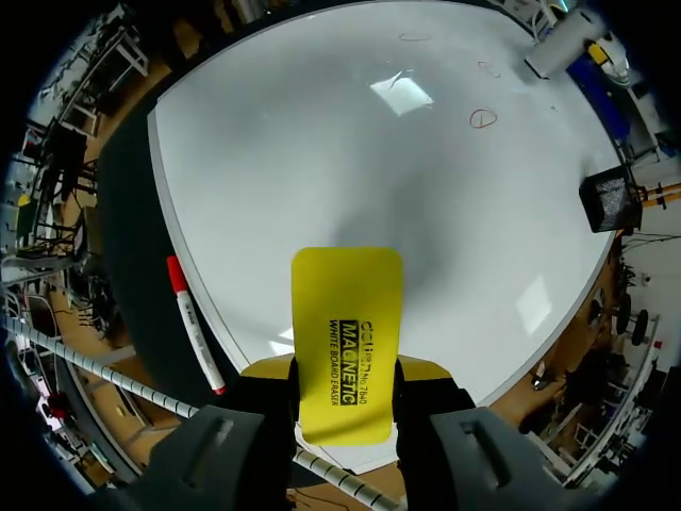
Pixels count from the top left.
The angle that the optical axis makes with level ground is 87°.
